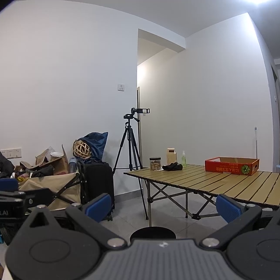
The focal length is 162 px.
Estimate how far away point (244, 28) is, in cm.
162.8
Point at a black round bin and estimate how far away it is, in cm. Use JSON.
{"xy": [153, 234], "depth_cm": 78.8}
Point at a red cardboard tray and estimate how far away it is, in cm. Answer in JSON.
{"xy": [232, 165], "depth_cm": 92.7}
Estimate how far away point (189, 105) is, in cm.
266.0
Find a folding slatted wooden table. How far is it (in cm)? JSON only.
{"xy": [239, 185], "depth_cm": 70.0}
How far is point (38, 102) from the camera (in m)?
1.185
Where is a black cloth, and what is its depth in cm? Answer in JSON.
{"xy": [172, 166], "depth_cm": 115.8}
